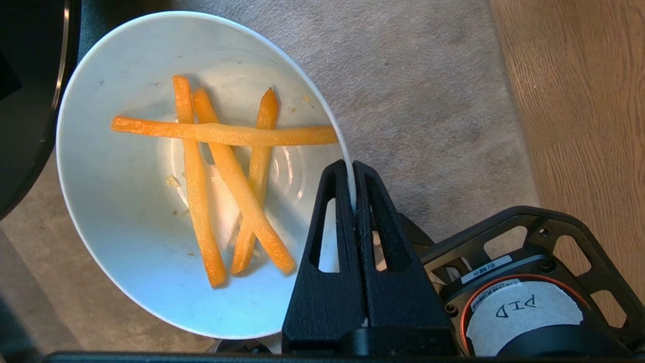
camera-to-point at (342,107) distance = 741 millimetres
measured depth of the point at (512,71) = 675 millimetres
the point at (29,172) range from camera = 392 millimetres
